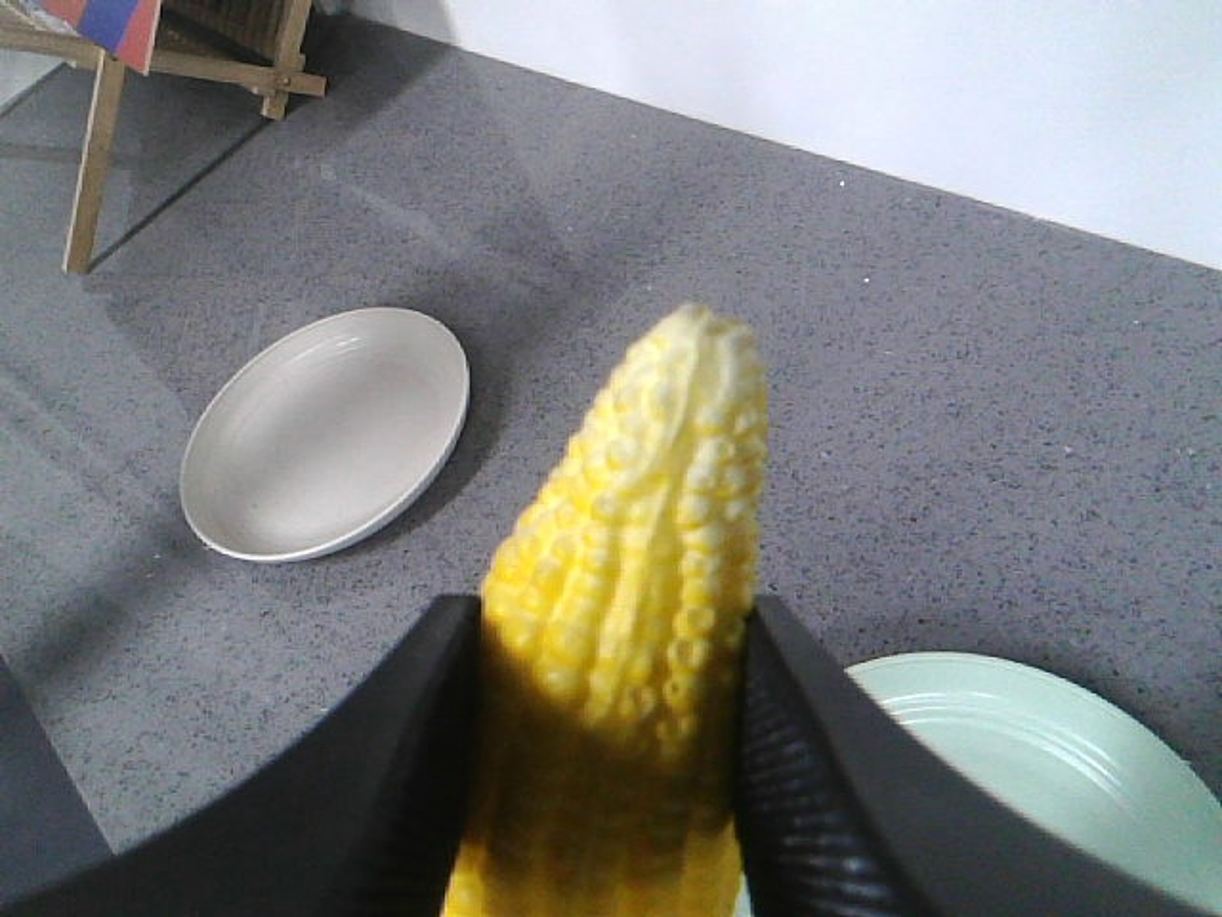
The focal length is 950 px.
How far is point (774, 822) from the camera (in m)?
0.090
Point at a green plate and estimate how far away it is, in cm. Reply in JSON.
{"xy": [1066, 759], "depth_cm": 36.2}
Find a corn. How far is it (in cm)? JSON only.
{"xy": [621, 581], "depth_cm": 10.1}
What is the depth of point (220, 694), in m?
0.511
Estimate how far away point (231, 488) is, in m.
0.594
